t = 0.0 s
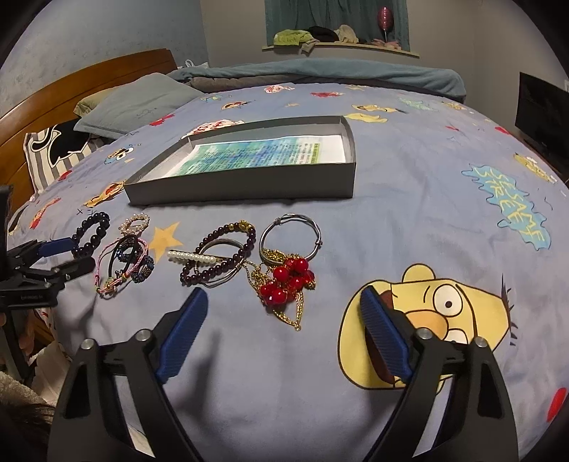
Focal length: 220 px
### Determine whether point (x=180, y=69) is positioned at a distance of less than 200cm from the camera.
Yes

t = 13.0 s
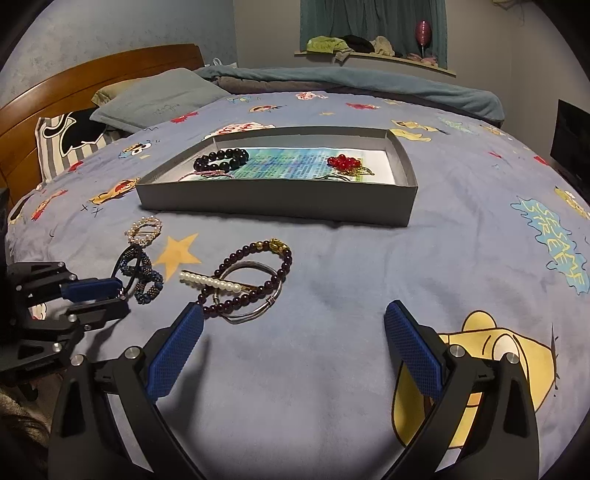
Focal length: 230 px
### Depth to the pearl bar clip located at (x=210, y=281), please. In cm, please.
Around 14.8cm

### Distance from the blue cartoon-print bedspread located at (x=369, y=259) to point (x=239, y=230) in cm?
Around 10.4cm

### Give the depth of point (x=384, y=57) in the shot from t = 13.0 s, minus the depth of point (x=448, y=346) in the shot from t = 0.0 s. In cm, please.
143.9cm

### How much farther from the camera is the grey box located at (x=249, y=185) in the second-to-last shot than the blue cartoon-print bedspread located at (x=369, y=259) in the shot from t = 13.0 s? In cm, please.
5.9cm

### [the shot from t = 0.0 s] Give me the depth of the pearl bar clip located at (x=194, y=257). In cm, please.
Around 17.4cm

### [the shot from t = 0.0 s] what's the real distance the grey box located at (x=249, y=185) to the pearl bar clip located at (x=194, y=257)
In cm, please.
Around 8.3cm

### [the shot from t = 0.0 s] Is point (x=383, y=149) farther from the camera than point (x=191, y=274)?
Yes

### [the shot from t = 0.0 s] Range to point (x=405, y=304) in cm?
Around 11.5cm

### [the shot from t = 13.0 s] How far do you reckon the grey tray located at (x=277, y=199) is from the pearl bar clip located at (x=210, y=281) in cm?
Around 8.1cm

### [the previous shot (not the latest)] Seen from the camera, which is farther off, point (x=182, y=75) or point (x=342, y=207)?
Point (x=182, y=75)

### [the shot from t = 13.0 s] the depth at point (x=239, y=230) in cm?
Around 18.3cm

